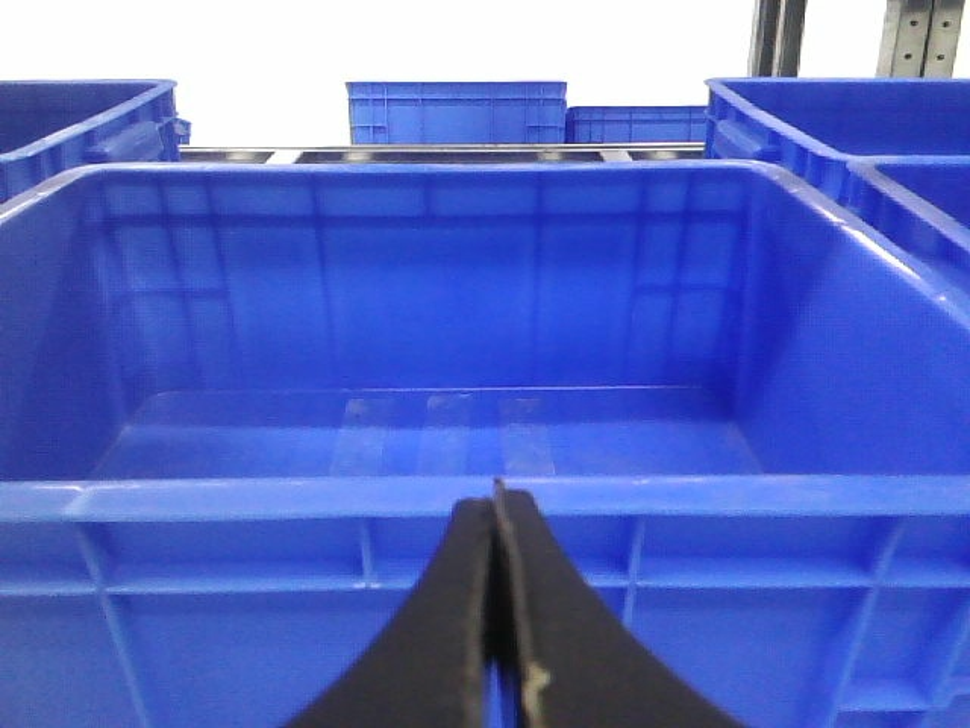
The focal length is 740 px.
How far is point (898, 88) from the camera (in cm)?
75.8
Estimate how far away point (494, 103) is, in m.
1.478
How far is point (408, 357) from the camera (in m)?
0.513
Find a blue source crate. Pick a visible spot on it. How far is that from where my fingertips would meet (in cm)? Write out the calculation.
Where the fingertips would meet: pixel (499, 551), depth ≈ 11.7 cm
Blue source crate: pixel (493, 112), depth ≈ 148.3 cm
Ahead = object depth − fingertip depth = 148.3 − 11.7 = 136.6 cm
Right of the fingertips ≈ 2.2 cm
Down from the fingertips ≈ -49.5 cm
Total distance = √(ahead² + right² + down²) = √(136.6² + 2.2² + (-49.5)²) = 145.3 cm
